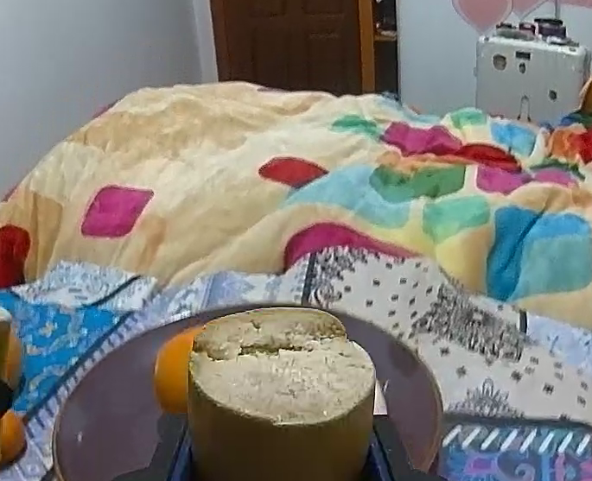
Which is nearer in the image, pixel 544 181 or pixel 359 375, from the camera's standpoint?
pixel 359 375

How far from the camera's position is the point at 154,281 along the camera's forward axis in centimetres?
54.4

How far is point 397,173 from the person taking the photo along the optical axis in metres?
0.707

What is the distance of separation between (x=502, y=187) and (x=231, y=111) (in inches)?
18.92

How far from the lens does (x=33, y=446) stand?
255 mm

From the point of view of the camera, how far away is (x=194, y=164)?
727mm

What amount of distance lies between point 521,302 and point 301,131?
1.589ft

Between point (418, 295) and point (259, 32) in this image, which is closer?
point (418, 295)

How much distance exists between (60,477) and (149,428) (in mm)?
60

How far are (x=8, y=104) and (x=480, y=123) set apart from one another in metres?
1.403

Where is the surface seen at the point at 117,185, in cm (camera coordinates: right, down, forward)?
(-23.6, -7.7, 68.6)

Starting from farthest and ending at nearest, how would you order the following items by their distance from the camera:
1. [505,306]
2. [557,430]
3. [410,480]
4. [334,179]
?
[334,179] > [505,306] > [557,430] > [410,480]

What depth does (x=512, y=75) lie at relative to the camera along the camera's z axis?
152.9 centimetres

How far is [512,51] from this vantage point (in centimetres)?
150.8

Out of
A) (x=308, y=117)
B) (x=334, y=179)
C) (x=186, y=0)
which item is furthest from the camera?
(x=186, y=0)

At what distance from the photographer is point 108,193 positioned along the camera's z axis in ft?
2.209

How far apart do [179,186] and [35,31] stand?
1.366m

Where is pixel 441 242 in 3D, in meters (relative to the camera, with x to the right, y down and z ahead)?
(0.148, 0.000, 0.534)

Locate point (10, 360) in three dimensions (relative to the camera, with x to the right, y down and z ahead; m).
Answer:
(-0.113, 0.045, 0.187)

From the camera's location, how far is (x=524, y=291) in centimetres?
48.4

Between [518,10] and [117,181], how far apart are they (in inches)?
66.26

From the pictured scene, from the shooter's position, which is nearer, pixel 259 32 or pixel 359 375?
pixel 359 375

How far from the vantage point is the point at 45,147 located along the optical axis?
1715mm
